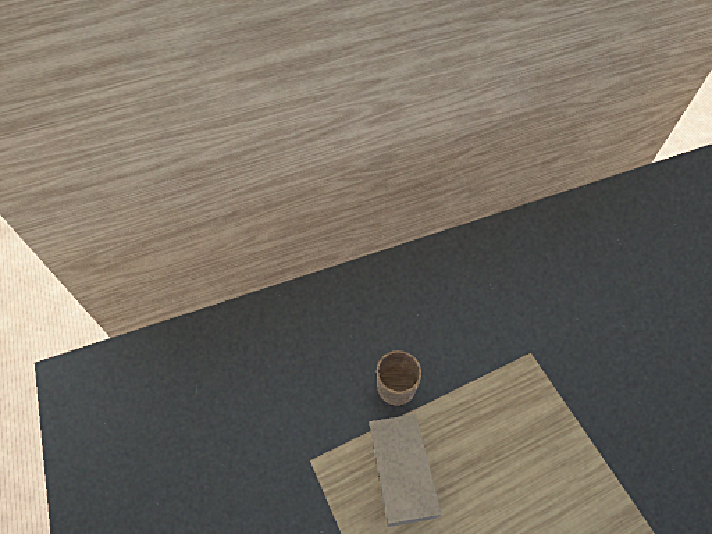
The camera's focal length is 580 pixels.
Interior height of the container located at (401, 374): 4.6 cm
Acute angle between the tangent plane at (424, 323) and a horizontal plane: 0°
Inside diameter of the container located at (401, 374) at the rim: 4.8 cm
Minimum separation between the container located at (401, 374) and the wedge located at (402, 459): 1.4 cm
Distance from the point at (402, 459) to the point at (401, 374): 10.5 cm
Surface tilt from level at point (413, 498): 14°
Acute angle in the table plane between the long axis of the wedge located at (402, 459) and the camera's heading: 9°
